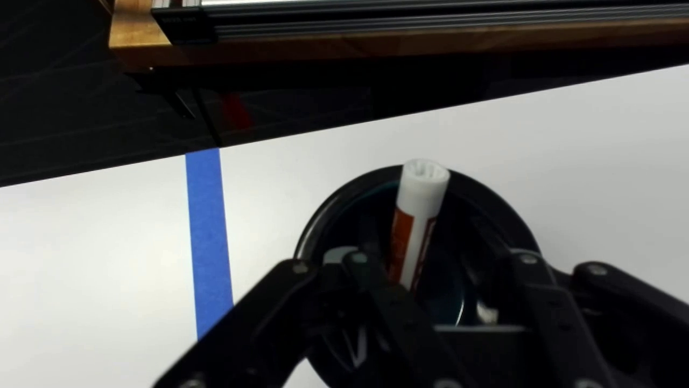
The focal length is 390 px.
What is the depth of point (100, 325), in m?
0.246
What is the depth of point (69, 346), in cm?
24.3
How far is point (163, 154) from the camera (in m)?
1.105
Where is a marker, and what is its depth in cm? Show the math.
Position in the image: (414, 226)
Opposite edges: (394, 217), (432, 229)
Size in pixels = √((432 − 394)² + (229 − 217)²) = 40 px
True size ≈ 1.7 cm
Distance from the camera = focal length × true size / size in pixels = 390 × 1.7 / 40 = 16.6 cm
